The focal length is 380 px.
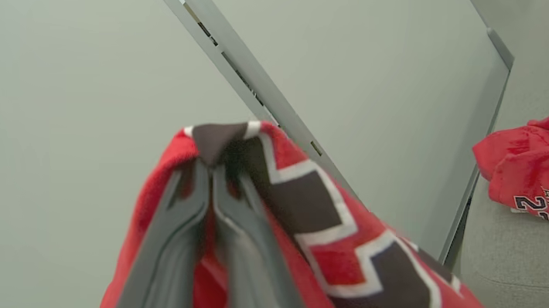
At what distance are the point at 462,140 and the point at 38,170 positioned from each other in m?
1.083

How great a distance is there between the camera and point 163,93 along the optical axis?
58.9 cm

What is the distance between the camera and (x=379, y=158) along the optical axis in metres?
0.906

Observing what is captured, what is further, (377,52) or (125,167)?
(377,52)

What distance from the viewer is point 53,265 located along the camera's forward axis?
443mm

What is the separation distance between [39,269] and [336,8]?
0.802 metres

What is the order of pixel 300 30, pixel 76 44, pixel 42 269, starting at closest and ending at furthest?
pixel 42 269 → pixel 76 44 → pixel 300 30

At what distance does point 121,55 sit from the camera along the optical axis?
1.810 ft

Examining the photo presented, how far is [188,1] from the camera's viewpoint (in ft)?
2.111

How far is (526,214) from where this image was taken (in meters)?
0.538

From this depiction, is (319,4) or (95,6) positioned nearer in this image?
(95,6)

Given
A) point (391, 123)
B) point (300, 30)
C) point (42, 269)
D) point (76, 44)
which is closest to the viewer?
point (42, 269)

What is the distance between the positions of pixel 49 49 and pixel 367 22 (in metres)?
0.739

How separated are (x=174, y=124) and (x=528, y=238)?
50.0 centimetres

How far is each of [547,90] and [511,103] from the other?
0.195 ft

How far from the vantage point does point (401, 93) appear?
99.9 cm

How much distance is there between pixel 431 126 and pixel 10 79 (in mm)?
967

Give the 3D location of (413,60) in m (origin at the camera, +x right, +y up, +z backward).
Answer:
(0.355, 0.244, -1.057)

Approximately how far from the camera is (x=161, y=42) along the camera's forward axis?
0.601m

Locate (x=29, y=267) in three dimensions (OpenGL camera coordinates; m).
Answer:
(-0.307, -0.145, -0.423)

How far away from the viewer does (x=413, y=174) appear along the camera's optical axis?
3.206 ft

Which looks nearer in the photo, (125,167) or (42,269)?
(42,269)

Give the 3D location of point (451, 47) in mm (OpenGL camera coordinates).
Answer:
(510, 311, -1199)
